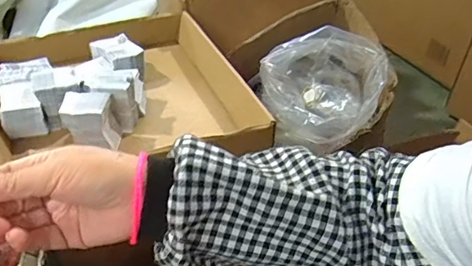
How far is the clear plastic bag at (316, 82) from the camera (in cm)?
80.1
